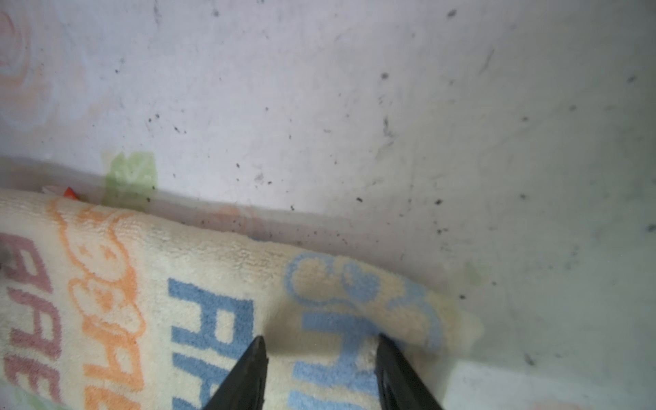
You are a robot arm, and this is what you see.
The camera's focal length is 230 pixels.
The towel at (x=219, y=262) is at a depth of 9.4 cm.
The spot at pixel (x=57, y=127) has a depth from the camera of 12.0 cm.
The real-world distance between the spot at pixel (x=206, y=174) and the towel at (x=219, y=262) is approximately 3.8 cm.
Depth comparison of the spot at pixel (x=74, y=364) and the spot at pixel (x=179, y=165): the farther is the spot at pixel (x=74, y=364).
